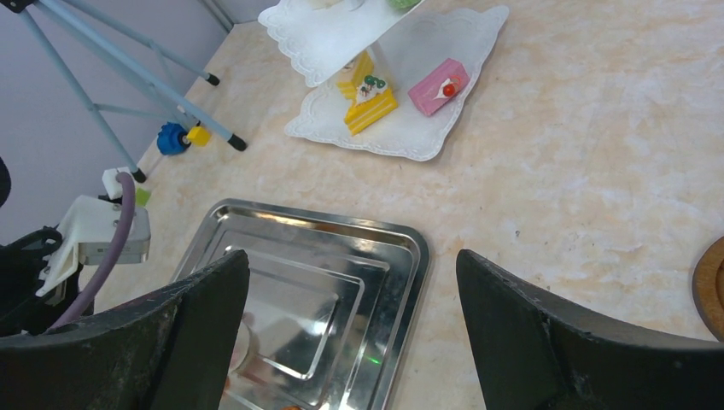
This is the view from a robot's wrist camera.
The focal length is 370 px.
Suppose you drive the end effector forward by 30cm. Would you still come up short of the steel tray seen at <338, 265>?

no

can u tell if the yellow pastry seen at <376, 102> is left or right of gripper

Right, judging by the image.

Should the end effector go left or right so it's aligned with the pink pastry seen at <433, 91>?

Confirmed: right.

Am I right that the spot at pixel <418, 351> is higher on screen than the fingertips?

No.

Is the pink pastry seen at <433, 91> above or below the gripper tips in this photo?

The pink pastry seen at <433, 91> appears above the gripper tips in the photo.

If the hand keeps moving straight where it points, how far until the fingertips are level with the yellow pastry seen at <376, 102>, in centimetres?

32.4cm more.

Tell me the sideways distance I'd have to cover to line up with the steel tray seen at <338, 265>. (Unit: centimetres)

Close to 2.2cm to the left.

